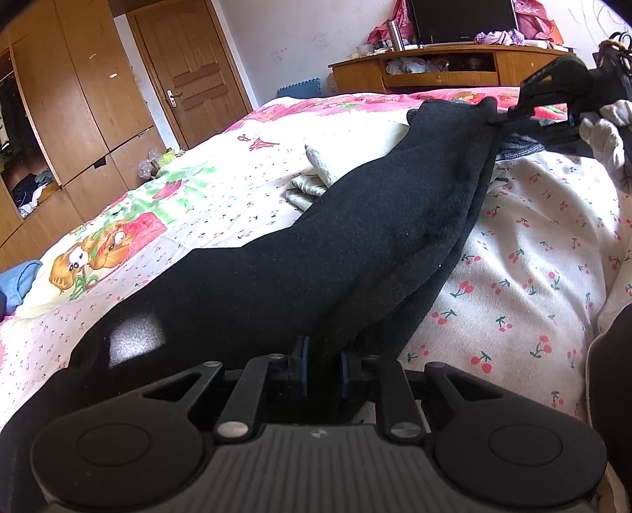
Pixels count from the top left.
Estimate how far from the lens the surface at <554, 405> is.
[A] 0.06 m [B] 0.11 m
[B]
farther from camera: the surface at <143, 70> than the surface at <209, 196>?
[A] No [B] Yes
[B]
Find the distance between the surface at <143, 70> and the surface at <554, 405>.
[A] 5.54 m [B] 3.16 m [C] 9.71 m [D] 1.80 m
[B]
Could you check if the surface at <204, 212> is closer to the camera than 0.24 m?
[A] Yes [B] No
[B]
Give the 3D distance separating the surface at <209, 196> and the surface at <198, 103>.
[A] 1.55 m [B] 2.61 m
[B]
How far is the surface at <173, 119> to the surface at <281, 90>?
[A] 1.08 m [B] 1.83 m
[A]
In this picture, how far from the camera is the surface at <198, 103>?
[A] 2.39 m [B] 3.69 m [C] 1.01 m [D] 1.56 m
[A]
